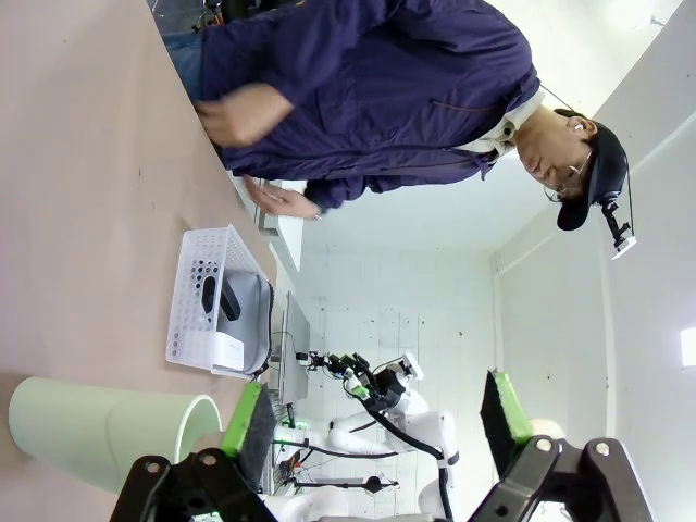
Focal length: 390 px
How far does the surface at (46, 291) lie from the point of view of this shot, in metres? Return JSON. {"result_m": 0.262}
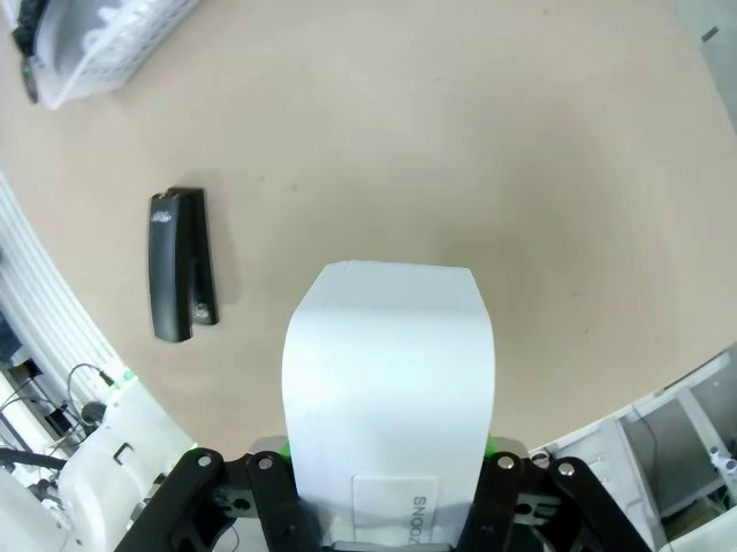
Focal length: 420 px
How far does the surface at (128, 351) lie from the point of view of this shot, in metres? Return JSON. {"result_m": 0.407}
